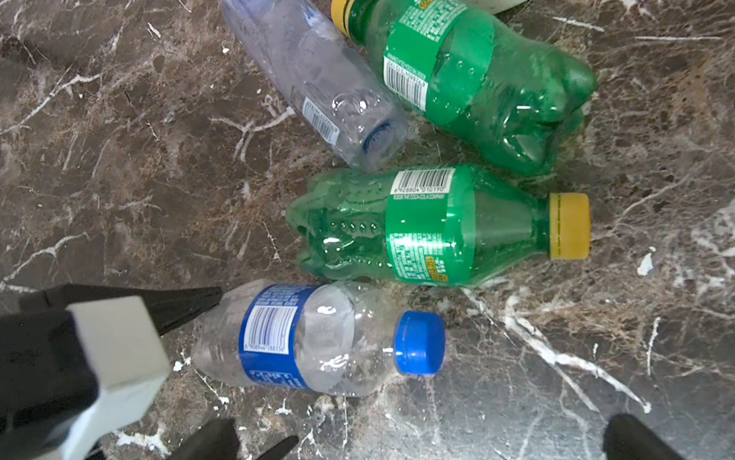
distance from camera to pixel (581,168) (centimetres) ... 20
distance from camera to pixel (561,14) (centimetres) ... 21
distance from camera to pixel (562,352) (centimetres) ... 20
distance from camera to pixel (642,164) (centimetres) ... 18
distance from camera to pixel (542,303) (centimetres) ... 20
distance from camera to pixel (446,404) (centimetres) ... 23
